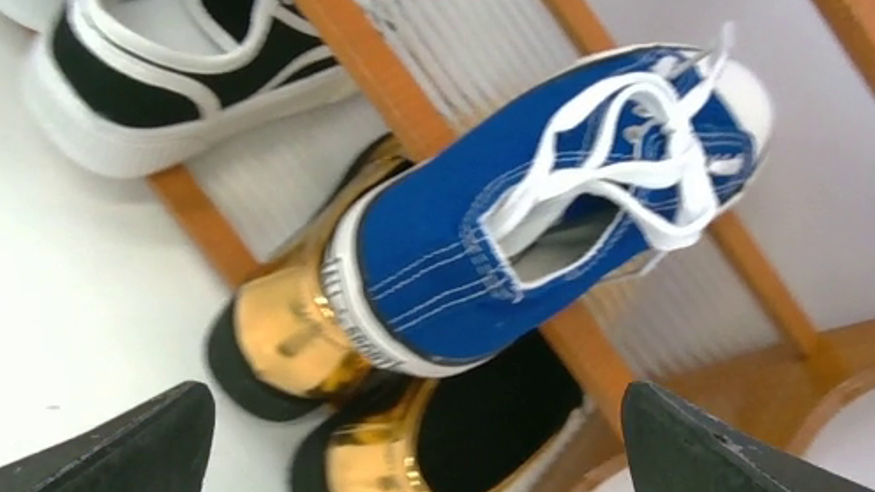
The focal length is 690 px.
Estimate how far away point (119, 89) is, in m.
0.287
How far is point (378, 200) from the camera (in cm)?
21.6
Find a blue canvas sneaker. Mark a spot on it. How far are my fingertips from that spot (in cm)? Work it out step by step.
Where the fingertips would meet: at (416, 398), depth ~ 14.9 cm
Blue canvas sneaker: at (607, 166), depth ~ 20.7 cm
Forward = object depth - fingertip depth = 20.7 - 14.9 = 5.8 cm
Right of the fingertips ~ 5.6 cm
Down from the fingertips ~ -6.1 cm
Distance = sqrt(forward**2 + right**2 + down**2) = sqrt(5.8**2 + 5.6**2 + (-6.1)**2) = 10.1 cm
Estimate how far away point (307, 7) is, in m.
0.265
